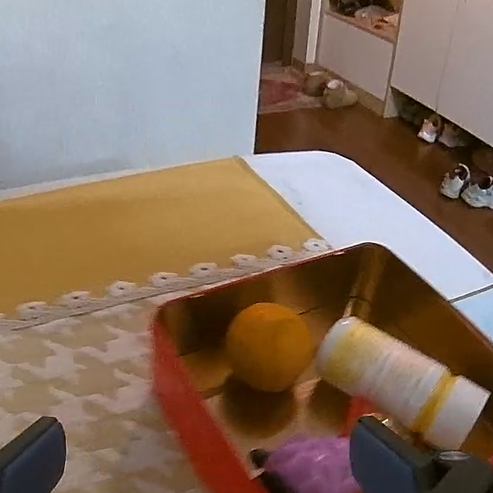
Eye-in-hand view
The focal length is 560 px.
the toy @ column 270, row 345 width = 5.2 centimetres
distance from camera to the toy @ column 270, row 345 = 32.2 centimetres
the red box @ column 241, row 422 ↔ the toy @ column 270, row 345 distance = 5.6 centimetres
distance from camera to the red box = 34.2 centimetres
